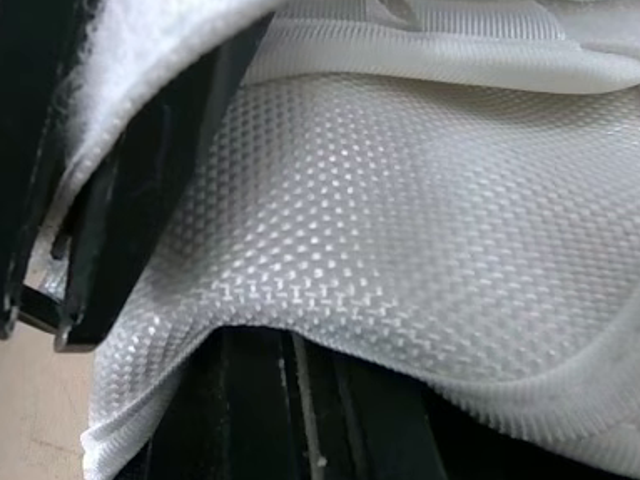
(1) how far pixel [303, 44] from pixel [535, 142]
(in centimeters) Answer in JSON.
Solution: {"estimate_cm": 3.3}
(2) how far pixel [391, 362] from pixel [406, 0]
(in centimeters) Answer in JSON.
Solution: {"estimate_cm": 5.9}
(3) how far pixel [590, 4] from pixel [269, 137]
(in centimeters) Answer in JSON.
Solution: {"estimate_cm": 6.6}
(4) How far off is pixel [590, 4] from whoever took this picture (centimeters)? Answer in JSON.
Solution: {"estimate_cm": 11.0}
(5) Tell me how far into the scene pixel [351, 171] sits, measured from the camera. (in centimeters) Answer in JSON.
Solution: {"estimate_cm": 7.4}
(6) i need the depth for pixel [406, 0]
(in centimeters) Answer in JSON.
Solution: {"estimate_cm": 9.9}
